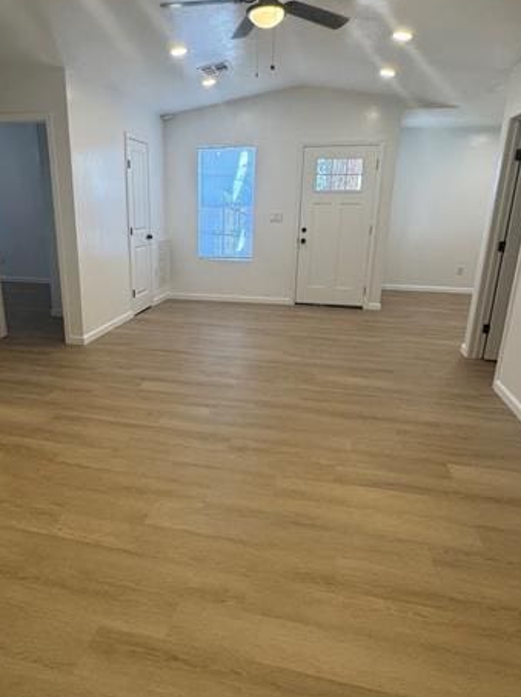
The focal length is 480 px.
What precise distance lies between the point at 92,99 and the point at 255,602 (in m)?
4.65

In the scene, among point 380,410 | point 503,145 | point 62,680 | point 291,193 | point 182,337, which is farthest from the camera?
point 291,193

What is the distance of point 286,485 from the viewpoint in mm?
2535

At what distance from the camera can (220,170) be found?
6.48 m

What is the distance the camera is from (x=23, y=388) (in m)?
3.55

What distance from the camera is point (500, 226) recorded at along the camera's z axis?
14.5 ft

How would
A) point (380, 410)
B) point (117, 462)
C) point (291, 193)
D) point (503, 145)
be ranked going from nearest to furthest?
1. point (117, 462)
2. point (380, 410)
3. point (503, 145)
4. point (291, 193)

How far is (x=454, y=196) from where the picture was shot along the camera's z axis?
7654 millimetres

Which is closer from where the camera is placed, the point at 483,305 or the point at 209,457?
the point at 209,457

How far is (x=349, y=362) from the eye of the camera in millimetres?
4506

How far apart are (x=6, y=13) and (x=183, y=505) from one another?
3.19m

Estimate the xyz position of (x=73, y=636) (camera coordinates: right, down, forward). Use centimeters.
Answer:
(-65, 98, 157)

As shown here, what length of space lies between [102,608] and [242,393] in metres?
2.16

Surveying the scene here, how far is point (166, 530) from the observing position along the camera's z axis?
6.93ft

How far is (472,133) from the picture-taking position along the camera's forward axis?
7.44 meters

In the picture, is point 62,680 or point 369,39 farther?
point 369,39

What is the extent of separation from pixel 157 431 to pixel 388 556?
1.56 metres

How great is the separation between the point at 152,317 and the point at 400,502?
13.5 feet

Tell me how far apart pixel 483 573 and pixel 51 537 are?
5.94ft

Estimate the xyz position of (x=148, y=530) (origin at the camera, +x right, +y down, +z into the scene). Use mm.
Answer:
(-518, 819, 2103)

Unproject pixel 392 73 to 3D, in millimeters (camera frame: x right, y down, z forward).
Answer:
(1283, -2758, 4962)

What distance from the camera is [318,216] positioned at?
6.42 m
